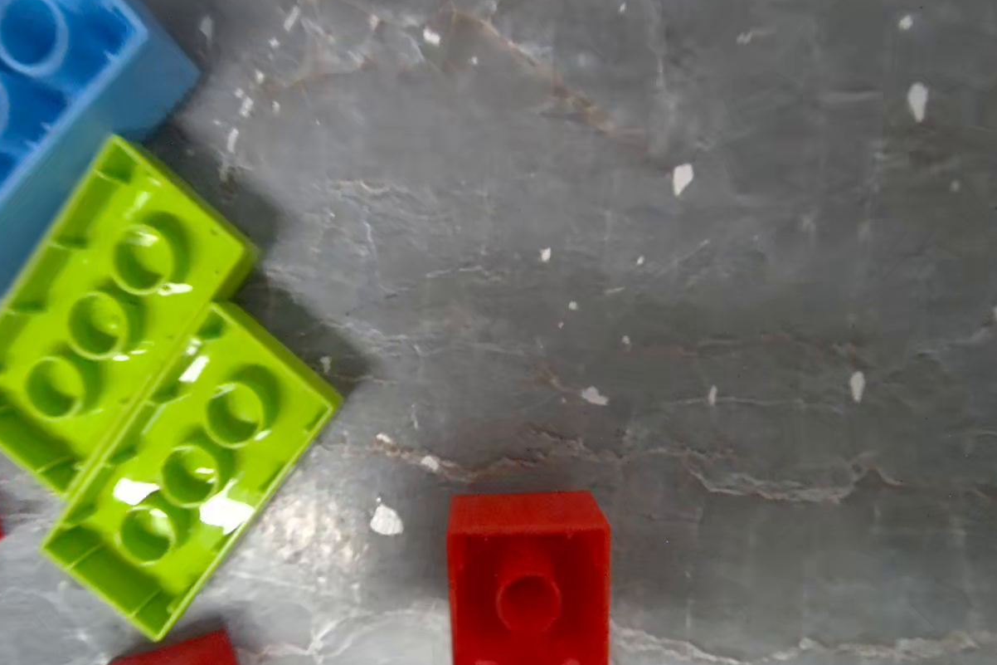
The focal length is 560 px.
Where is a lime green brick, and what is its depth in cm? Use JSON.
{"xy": [231, 417], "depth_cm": 11.9}
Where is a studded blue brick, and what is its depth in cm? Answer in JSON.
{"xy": [21, 61], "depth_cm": 9.8}
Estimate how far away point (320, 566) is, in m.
0.134
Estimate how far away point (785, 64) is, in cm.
11.6
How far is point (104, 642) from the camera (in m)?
0.137
